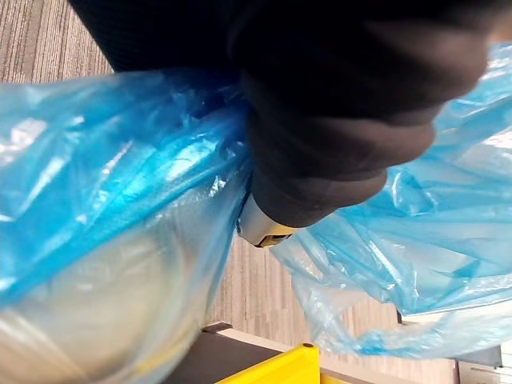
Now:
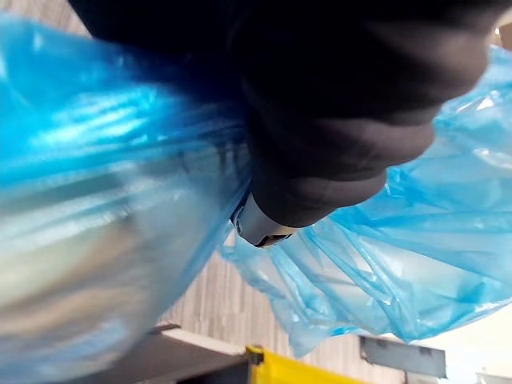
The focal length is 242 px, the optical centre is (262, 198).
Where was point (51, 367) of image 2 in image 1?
out of view
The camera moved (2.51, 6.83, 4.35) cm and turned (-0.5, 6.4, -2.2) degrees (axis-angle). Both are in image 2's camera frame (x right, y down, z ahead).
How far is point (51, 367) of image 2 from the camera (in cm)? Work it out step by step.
In image 1: out of view, so can't triangulate
Depth: about 11.9 cm
